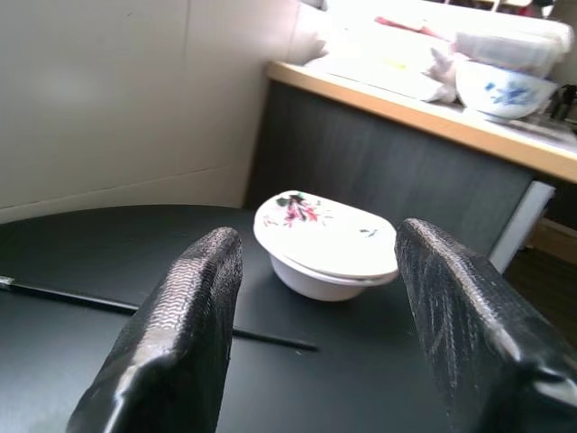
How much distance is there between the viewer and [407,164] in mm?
471

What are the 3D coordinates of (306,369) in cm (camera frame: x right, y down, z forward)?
(1.3, 11.3, 26.4)

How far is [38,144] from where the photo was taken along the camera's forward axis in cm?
33.5

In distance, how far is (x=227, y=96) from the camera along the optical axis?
1.700 feet

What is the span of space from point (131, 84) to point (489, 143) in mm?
399

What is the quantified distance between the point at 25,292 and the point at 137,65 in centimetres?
24.8

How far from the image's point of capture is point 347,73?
556mm

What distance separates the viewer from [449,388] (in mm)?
71

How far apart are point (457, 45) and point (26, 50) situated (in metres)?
0.623

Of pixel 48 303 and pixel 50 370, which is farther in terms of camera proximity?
pixel 48 303

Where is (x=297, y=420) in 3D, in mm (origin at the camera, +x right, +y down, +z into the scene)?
(5, 129, 226)

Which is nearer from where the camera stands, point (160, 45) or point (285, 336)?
point (285, 336)

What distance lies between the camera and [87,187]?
0.395 metres

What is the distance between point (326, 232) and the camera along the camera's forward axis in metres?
0.398

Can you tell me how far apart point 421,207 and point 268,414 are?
1.102 ft

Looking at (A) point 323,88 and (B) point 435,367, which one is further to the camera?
(A) point 323,88

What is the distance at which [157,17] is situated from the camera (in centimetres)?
37.9

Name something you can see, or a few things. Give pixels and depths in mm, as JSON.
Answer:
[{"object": "small flowered dish", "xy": [326, 239], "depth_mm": 393}]
